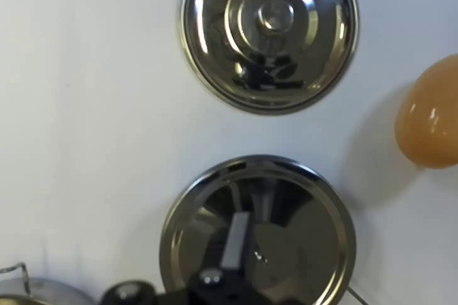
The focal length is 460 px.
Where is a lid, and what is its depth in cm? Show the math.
Position in the image: (297, 222)
Edges: (167, 214), (355, 244)
Apparent size = √((355 − 167)² + (244 − 214)²) = 190 px
Real size ≈ 9.7 cm
Depth = focal length × real size ÷ apparent size = 460 × 9.7 ÷ 190 = 23.5 cm
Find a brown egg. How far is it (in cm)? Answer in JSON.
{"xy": [448, 110], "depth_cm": 22.1}
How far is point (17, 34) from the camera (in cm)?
22.5
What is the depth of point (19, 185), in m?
0.24
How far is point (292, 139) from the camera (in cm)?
25.2
